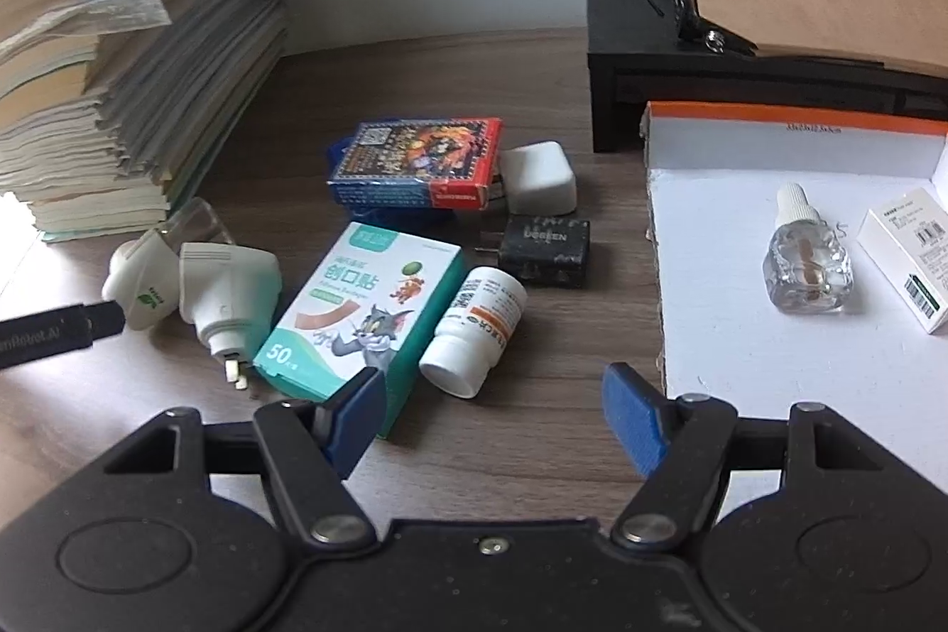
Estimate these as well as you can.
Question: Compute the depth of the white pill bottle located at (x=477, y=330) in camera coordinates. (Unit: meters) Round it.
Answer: Approximately 0.23 m.

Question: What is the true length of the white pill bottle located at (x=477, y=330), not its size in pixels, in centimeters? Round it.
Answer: It's 6 cm long.

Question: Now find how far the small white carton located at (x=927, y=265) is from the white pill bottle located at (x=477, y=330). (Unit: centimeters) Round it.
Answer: It's about 24 cm.

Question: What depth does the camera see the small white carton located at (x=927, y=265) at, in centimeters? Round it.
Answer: Estimated at 21 cm.

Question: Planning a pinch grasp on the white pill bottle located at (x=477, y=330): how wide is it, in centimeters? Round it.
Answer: roughly 3 cm

